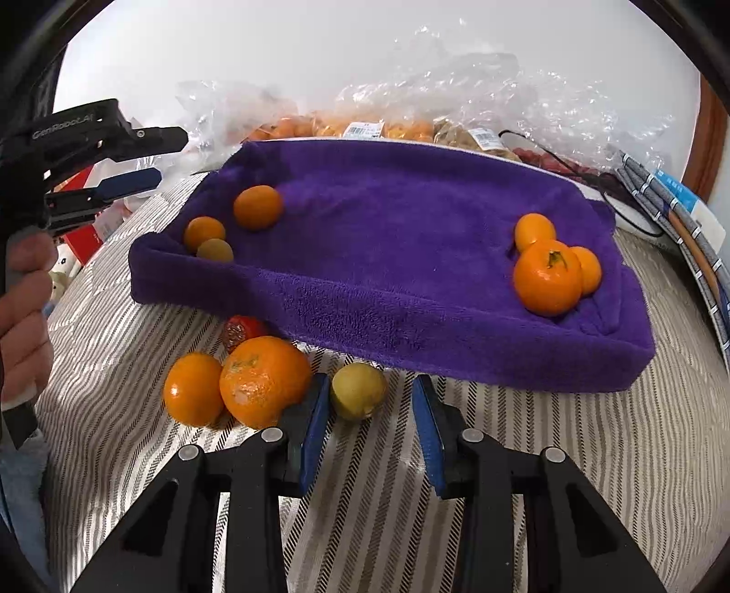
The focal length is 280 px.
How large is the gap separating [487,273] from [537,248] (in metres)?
0.04

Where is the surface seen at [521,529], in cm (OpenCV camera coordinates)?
(6.5, 9.4, 7.9)

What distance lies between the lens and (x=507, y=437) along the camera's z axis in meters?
0.11

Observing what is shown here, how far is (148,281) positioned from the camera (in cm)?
15.6

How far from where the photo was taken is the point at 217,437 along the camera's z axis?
0.363 ft

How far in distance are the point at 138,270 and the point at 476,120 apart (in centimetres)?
39.3

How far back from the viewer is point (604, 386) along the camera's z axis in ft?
0.35

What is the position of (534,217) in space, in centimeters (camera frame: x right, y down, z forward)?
(11.4, -6.5, 16.4)

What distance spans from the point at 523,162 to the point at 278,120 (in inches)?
13.99

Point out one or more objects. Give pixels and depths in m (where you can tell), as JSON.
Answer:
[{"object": "yellow-green fruit", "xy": [358, 395], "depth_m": 0.105}, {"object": "blue box", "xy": [689, 203]}, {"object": "purple towel", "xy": [388, 219], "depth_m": 0.208}, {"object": "greenish fruit", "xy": [215, 250], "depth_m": 0.163}, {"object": "big tangerine", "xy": [548, 278], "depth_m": 0.121}, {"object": "red fruit", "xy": [240, 329], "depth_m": 0.127}]

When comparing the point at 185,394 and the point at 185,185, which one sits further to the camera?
the point at 185,185

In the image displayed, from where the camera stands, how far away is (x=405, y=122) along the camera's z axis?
30.1 centimetres

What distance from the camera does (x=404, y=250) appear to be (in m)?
0.18

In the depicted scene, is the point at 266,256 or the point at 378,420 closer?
the point at 378,420

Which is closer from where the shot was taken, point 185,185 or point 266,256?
point 266,256

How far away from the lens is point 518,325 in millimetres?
103

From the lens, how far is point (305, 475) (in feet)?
0.22

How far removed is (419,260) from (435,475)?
13.5 centimetres
